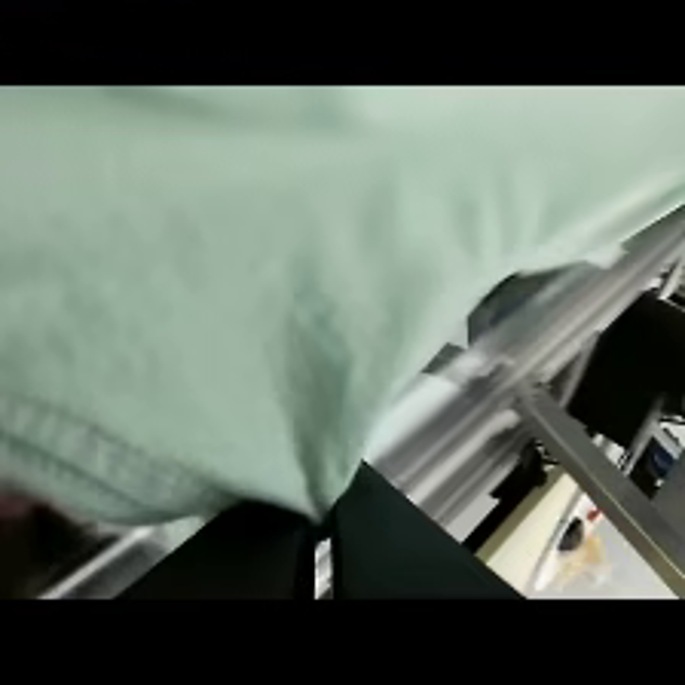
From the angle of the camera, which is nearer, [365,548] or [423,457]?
[365,548]

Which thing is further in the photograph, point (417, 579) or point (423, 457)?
point (423, 457)

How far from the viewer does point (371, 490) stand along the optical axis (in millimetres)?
139

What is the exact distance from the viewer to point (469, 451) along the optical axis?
0.56m

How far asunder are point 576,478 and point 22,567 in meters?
0.45

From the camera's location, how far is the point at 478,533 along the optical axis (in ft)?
2.48

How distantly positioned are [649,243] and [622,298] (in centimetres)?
7.3

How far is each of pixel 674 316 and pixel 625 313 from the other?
41 mm

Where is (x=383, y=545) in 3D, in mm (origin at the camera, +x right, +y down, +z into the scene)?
(11, 32, 121)

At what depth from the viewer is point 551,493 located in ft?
2.76

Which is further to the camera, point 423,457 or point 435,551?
point 423,457

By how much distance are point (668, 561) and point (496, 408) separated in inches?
6.05

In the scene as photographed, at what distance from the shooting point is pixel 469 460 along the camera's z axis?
588 millimetres

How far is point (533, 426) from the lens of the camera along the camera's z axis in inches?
21.60

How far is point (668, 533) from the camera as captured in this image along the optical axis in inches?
19.18

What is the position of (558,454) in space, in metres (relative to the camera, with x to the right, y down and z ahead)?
(0.173, 0.072, 0.532)

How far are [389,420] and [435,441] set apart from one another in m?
0.10

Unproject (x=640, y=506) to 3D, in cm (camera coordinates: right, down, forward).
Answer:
(22.0, 10.4, 50.2)

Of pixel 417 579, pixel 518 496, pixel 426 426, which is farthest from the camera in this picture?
pixel 518 496

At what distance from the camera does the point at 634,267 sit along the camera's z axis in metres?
0.67

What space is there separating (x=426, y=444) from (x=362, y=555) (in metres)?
0.39

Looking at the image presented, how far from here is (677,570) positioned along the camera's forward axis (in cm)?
46.3

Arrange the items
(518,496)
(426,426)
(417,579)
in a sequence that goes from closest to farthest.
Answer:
(417,579)
(426,426)
(518,496)
